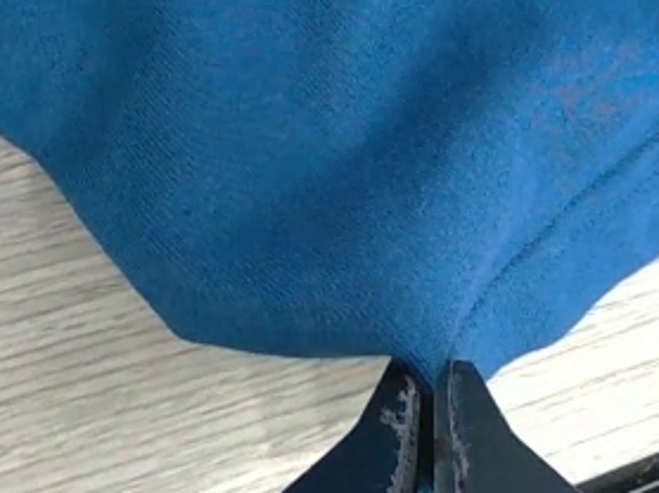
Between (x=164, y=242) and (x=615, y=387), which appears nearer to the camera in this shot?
(x=164, y=242)

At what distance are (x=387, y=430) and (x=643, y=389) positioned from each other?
10.8 cm

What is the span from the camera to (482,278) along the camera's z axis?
0.167m

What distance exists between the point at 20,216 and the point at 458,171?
71 mm

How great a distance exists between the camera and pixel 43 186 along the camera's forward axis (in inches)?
6.00

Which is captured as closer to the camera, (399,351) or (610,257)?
(399,351)

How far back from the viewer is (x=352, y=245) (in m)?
0.157

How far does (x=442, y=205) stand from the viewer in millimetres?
159

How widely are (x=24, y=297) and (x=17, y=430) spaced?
24 millimetres

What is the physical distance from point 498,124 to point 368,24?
2.8 centimetres

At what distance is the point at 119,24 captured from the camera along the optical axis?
5.72 inches

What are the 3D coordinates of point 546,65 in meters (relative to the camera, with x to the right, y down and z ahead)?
(0.038, -0.032, 0.162)

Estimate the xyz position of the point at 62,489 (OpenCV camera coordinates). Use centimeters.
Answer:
(-4.6, 4.2, 16.8)

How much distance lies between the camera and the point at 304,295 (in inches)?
6.23

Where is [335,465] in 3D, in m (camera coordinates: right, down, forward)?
(0.001, 0.023, 0.099)

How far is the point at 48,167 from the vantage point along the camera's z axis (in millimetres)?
149

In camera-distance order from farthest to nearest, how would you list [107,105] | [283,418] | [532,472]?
[283,418]
[107,105]
[532,472]

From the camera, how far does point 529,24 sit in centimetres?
16.0

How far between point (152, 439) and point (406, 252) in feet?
0.186

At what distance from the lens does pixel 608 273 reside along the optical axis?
18.3 centimetres

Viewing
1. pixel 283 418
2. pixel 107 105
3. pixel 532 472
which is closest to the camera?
pixel 532 472

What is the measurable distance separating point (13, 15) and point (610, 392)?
0.136 meters

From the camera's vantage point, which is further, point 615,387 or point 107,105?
point 615,387
